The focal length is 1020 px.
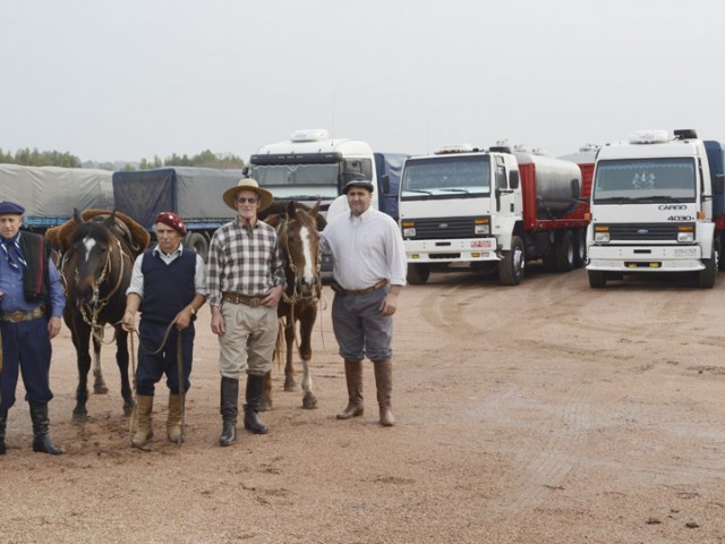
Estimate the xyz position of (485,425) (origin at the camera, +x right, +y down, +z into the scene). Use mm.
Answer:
(999, 1247, 8281)

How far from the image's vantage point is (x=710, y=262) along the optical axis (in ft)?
64.5

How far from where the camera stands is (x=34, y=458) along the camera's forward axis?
289 inches

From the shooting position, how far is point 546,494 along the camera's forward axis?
20.3ft

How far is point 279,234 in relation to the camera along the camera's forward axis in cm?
878

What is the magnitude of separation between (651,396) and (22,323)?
570cm

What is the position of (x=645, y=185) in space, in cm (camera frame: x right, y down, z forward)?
(546, -168, 1970)

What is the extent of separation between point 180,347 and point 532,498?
295cm

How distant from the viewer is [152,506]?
601 cm

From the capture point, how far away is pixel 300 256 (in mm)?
8359

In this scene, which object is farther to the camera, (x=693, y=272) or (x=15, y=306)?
(x=693, y=272)

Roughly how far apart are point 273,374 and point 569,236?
55.2ft

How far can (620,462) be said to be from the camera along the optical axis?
698 centimetres

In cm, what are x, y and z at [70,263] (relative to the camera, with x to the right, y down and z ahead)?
(-252, -7, 880)

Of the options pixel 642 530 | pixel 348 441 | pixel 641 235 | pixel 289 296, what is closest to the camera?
pixel 642 530

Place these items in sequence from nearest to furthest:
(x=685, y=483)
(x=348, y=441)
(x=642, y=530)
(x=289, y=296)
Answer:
1. (x=642, y=530)
2. (x=685, y=483)
3. (x=348, y=441)
4. (x=289, y=296)

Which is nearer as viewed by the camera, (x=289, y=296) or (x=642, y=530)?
(x=642, y=530)

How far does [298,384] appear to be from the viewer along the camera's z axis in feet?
34.7

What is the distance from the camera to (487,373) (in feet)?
36.4

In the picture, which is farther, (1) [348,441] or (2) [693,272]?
(2) [693,272]

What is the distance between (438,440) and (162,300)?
232 cm

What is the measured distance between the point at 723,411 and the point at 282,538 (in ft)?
16.1

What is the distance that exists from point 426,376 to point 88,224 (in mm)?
4122
